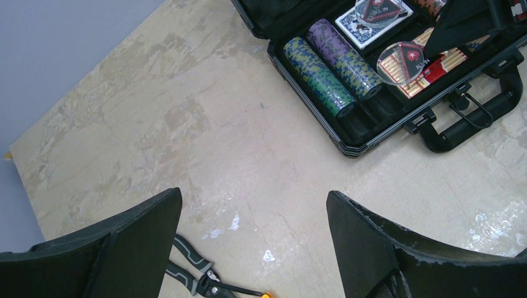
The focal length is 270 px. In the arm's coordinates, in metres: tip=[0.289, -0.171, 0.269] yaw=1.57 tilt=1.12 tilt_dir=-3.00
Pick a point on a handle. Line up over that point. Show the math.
Handle: at (442, 142)
Spot straight below the gripper: (310, 211)
Gap right in the image ≈ 0.177 m
Gap up in the image ≈ 0.084 m
Image right, in the arm's axes = (cos(yaw), sin(yaw)) = (cos(1.57), sin(1.57)) = (0.001, 1.000)
Image up, in the arm's axes = (-sin(yaw), cos(yaw)) = (-1.000, 0.001)
Move = gap right × image right + gap up × image up = 0.177 × (0.001, 1.000) + 0.084 × (-1.000, 0.001) = (-0.084, 0.177) m
Target = tip + move = (0.289, -0.171) + (-0.084, 0.177) = (0.205, 0.006) m
Distance to move = √((-0.084)² + 0.177²) = 0.196 m
Already lined up (within 0.02 m)? 0.196 ≥ 0.02, so no
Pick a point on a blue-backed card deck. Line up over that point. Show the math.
Blue-backed card deck: at (363, 35)
Spot straight below the gripper: (310, 211)
Gap right in the image ≈ 0.094 m
Gap up in the image ≈ 0.252 m
Image right, in the arm's axes = (cos(yaw), sin(yaw)) = (cos(1.57), sin(1.57)) = (0.001, 1.000)
Image up, in the arm's axes = (-sin(yaw), cos(yaw)) = (-1.000, 0.001)
Move = gap right × image right + gap up × image up = 0.094 × (0.001, 1.000) + 0.252 × (-1.000, 0.001) = (-0.252, 0.094) m
Target = tip + move = (0.289, -0.171) + (-0.252, 0.094) = (0.037, -0.077) m
Distance to move = √((-0.252)² + 0.094²) = 0.269 m
Already lined up (within 0.02 m)? 0.269 ≥ 0.02, so no
